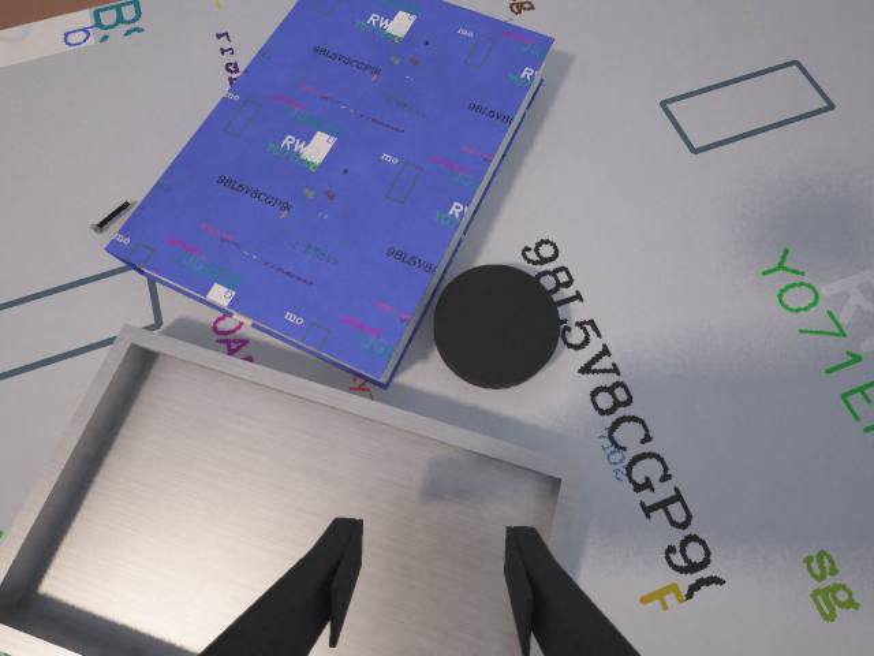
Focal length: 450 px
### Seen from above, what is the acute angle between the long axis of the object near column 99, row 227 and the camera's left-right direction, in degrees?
49

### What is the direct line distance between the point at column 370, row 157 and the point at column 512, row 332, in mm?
99

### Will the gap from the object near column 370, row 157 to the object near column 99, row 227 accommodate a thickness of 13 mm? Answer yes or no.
yes

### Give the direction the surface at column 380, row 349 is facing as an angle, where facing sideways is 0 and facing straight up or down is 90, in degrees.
90

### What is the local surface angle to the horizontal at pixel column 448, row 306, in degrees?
0

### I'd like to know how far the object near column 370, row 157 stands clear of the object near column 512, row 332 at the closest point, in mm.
4

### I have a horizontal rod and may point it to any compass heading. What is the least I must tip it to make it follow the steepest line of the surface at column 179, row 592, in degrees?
0

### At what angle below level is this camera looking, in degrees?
72

